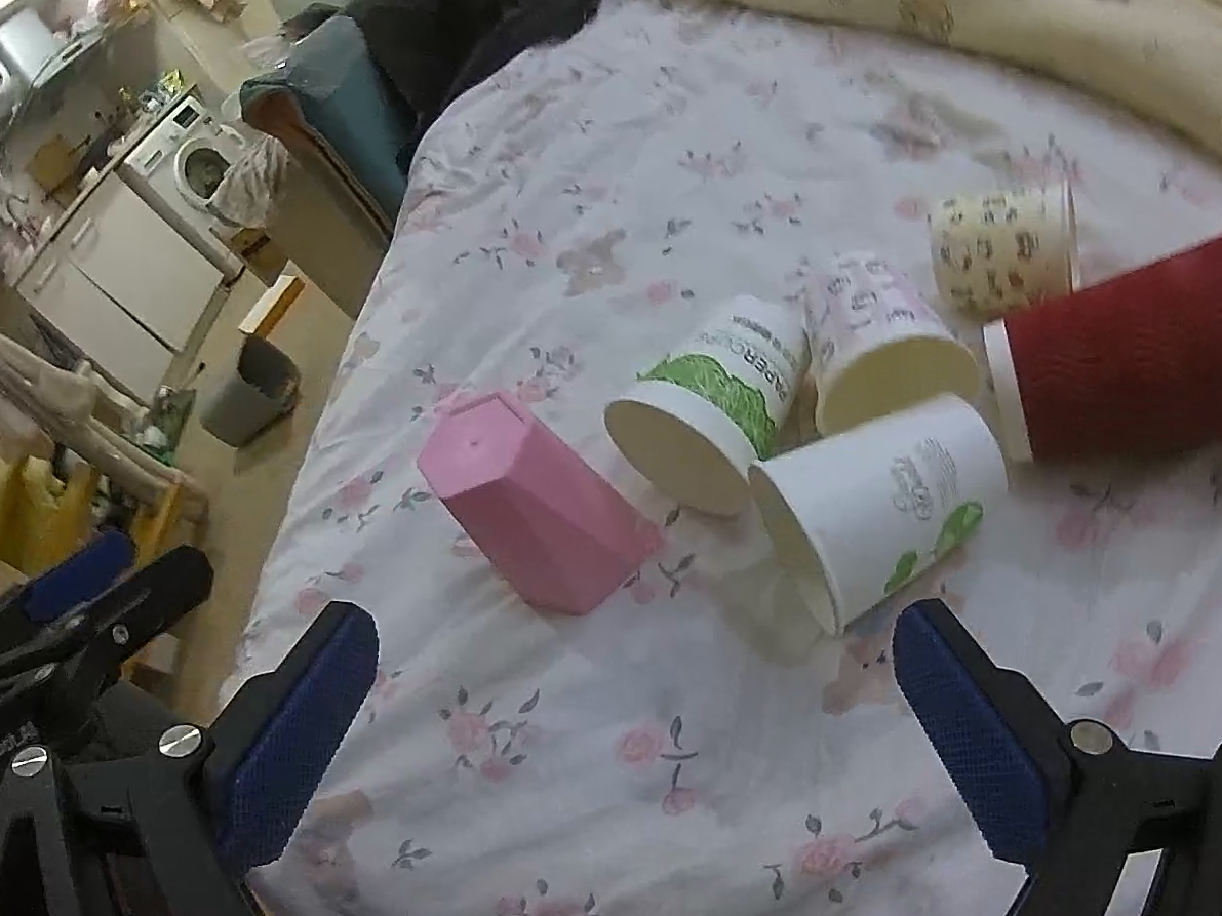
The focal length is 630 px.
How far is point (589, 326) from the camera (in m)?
0.39
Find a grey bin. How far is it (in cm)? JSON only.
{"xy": [250, 392], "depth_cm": 133.9}
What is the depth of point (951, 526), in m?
0.20
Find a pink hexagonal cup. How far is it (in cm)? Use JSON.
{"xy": [538, 515], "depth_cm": 23.4}
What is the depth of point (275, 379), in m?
1.42
